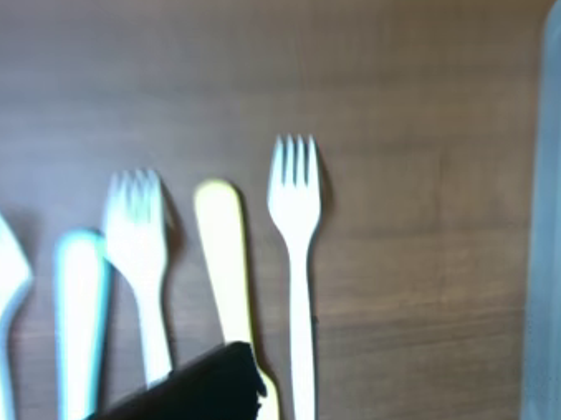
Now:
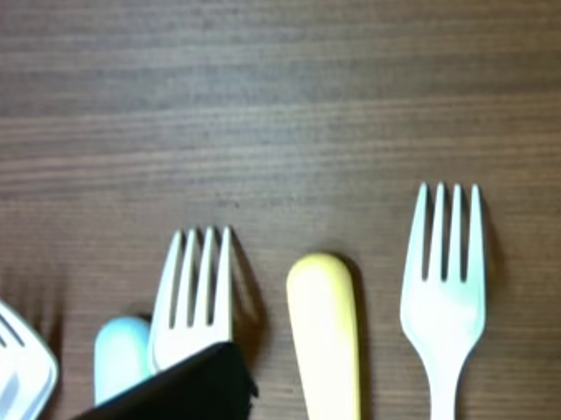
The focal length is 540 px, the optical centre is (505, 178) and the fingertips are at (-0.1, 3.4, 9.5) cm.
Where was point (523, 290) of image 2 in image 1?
[344, 199]
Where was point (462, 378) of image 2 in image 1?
[310, 255]
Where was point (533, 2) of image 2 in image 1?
[342, 39]
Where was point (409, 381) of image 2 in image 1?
[277, 259]
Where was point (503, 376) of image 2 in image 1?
[336, 252]
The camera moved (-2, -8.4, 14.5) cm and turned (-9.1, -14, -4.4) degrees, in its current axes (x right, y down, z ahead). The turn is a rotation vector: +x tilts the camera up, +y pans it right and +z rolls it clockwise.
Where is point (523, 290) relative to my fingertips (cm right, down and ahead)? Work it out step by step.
Same point in image 1: (344, 199)
Lens distortion: small
With the camera's turn undone = (344, 199) rotated by (9.1, 14, 4.4) degrees = (482, 106)
Disparity in y = 106 - 290 = -184 px
Pixels from centre = 106 - 178 = -72 px
Depth = (focal length × move down - pixels from centre × move ahead) / disparity = (540 × (-8.4) - (-72) × 14.5) / (-184) = (-4536 - (-1044)) / (-184) = -3492 / (-184) = 19.0 cm
Right of the camera = (x - centre x) × depth / focal length = (523 - 505) × 19.0 / 540 = 0.6 cm
Down from the camera = (y - centre y) × depth / focal length = (290 - 178) × 19.0 / 540 = 3.9 cm
Offset = (right, down, depth) - fingertips = (0.6, 3.9, 19.0) - (-0.1, 3.4, 9.5) = (0.7, 0.5, 9.5) cm
Between the fingers? no
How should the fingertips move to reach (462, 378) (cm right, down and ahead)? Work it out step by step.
Same point in image 1: (310, 255)
Lens distortion: small
With the camera's turn undone = (310, 255) rotated by (9.1, 14, 4.4) degrees = (449, 157)
Disparity in y = 157 - 378 = -221 px
Pixels from centre = 157 - 178 = -21 px
Depth = (focal length × move down - pixels from centre × move ahead) / disparity = (540 × (-8.4) - (-21) × 14.5) / (-221) = (-4536 - (-304.5)) / (-221) = -4231.5 / (-221) = 19.1 cm
Right of the camera = (x - centre x) × depth / focal length = (462 - 505) × 19.1 / 540 = -1.5 cm
Down from the camera = (y - centre y) × depth / focal length = (378 - 178) × 19.1 / 540 = 7.1 cm
Offset = (right, down, depth) - fingertips = (-1.5, 7.1, 19.1) - (-0.1, 3.4, 9.5) = (-1.4, 3.7, 9.6) cm
Between the fingers? no
